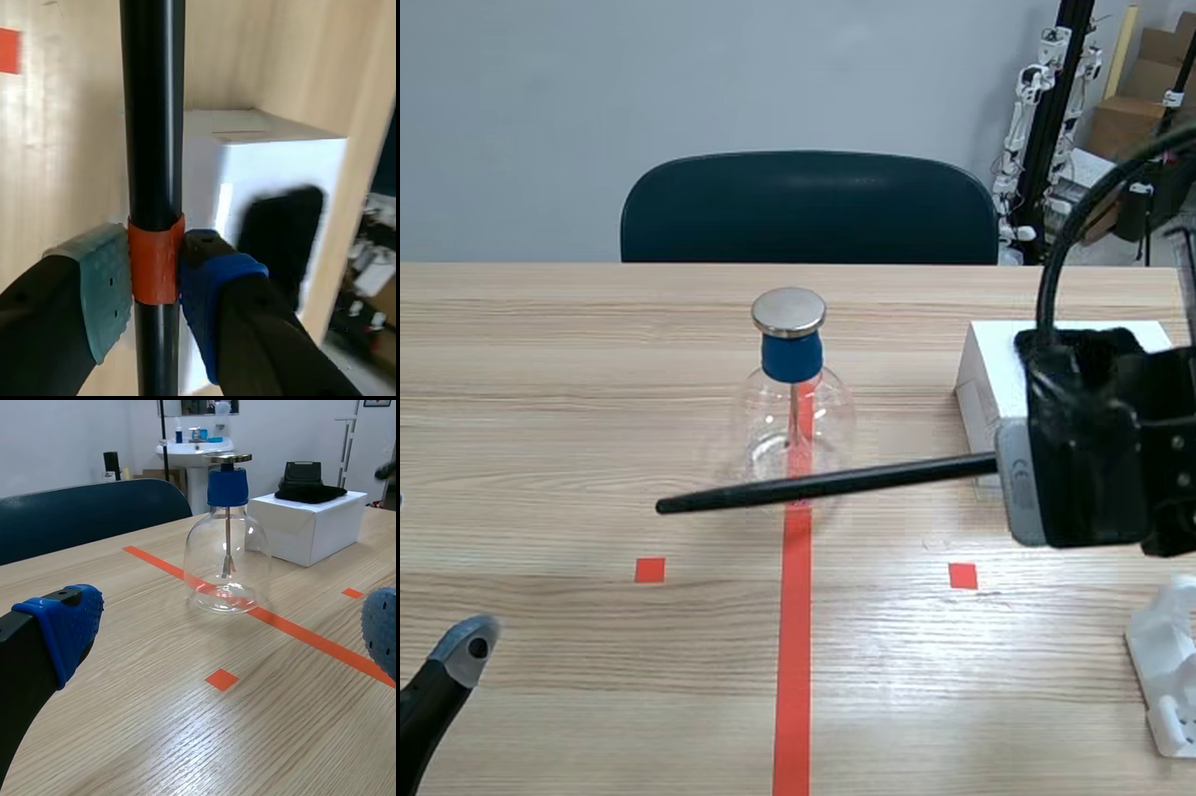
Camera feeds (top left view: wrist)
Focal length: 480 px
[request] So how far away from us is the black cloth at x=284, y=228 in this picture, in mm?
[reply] Around 271 millimeters.
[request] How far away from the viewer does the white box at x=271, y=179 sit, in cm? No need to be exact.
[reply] Around 26 centimeters.
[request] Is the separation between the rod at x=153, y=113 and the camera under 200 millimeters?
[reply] Yes.
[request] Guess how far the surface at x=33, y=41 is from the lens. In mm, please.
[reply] Around 227 millimeters.
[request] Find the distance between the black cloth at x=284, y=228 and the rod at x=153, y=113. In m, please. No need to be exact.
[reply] Around 0.19 meters.
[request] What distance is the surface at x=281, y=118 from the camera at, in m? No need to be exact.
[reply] Around 0.34 meters.
